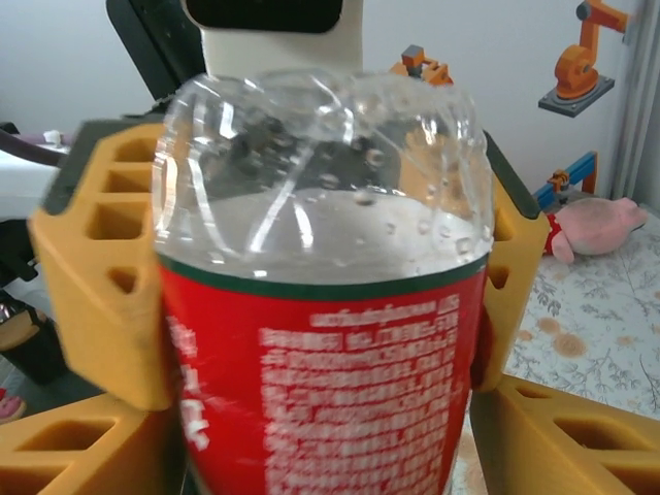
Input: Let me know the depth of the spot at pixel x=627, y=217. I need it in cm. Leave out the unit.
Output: 60
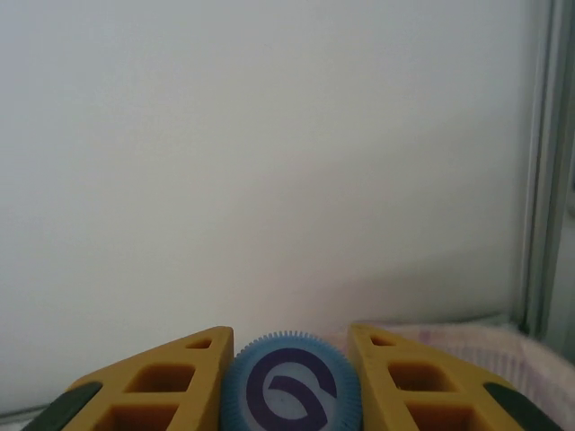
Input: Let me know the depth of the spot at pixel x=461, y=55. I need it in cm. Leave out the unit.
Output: 43
